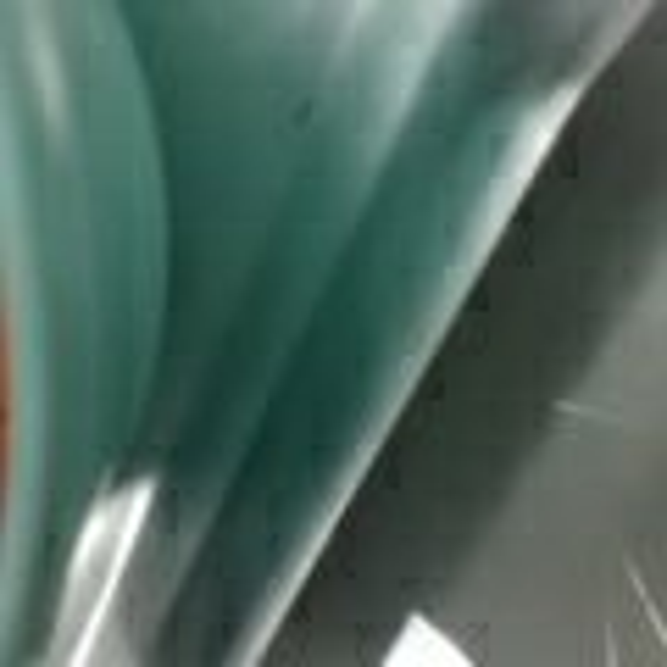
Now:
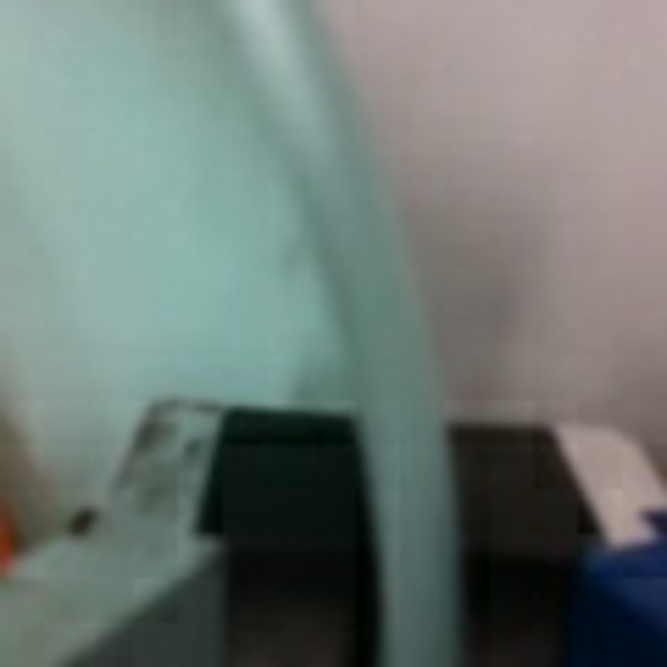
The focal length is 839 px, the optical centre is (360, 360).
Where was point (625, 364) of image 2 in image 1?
out of view
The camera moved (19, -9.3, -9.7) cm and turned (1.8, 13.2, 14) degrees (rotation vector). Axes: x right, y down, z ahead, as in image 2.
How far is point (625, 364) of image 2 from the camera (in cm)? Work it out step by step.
Same point in image 1: out of view, so can't triangulate
Depth ≈ 22.0 cm
